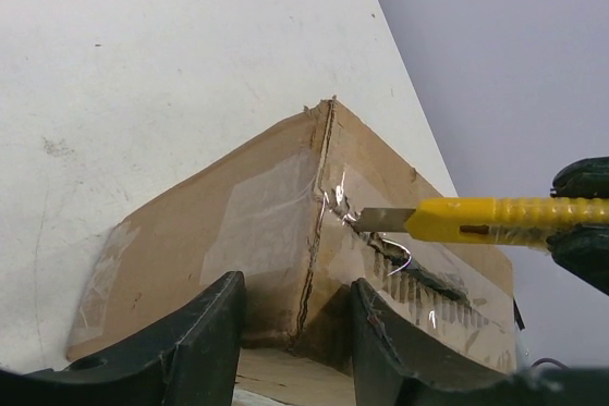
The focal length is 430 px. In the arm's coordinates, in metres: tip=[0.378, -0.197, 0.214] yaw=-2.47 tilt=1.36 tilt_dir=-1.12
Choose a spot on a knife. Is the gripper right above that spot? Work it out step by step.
Knife: pixel (509, 219)
Where the gripper would land: (294, 285)
Gap right in the picture ~ 0.021 m
Gap up in the picture ~ 0.012 m
Picture right, in the arm's axes = (cos(yaw), sin(yaw)) = (cos(-2.47), sin(-2.47)) = (-0.783, -0.622)
Picture up, in the arm's axes = (-sin(yaw), cos(yaw)) = (0.622, -0.783)
Move = gap right * picture right + gap up * picture up = 0.021 * (-0.783, -0.622) + 0.012 * (0.622, -0.783) = (-0.009, -0.022) m
Target = tip + move = (0.378, -0.197) + (-0.009, -0.022) = (0.369, -0.219) m
Length of the move = sqrt((-0.009)**2 + (-0.022)**2) = 0.024 m
Lined up (within 0.02 m)? 0.024 >= 0.02, so no
